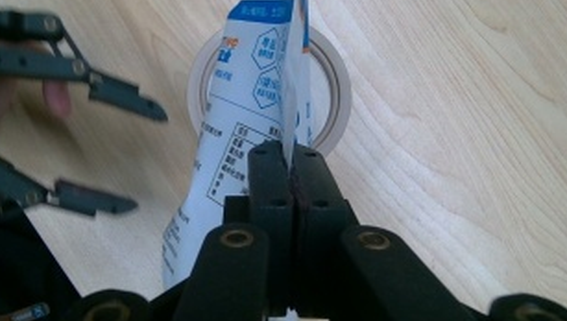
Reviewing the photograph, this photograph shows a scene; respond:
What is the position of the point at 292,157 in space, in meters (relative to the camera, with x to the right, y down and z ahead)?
(0.002, -0.001, 0.113)

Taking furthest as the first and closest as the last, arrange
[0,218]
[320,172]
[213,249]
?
[0,218]
[320,172]
[213,249]

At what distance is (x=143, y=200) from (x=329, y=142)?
0.144 m

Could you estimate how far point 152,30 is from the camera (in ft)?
0.899

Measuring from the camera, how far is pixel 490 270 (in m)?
0.305

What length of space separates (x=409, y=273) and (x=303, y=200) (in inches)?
1.03

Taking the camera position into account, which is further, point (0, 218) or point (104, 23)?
point (104, 23)

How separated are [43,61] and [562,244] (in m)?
0.361

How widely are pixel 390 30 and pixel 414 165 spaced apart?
0.328 ft

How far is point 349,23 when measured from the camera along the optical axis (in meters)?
0.297

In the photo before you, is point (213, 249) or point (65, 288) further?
point (65, 288)

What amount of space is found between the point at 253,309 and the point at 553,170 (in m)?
0.331

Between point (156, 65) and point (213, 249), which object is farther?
point (156, 65)

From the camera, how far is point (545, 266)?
1.025 ft

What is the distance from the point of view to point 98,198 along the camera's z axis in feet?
0.594

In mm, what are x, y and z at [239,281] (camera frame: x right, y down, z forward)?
(-7, 19, 62)

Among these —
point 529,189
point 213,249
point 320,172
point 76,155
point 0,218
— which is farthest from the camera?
point 529,189

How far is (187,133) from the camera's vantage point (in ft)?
0.902

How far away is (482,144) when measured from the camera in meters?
0.309

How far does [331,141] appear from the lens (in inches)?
7.67

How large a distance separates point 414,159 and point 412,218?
0.140ft

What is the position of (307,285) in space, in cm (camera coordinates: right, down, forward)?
(0.5, 2.6, 8.3)

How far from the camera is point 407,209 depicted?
29.7cm
